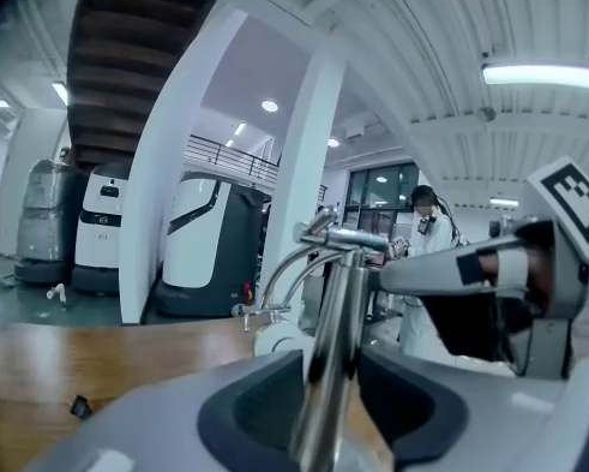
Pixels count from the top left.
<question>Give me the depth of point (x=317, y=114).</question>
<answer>1.073 m</answer>
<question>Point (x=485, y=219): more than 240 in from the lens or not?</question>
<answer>Nope</answer>
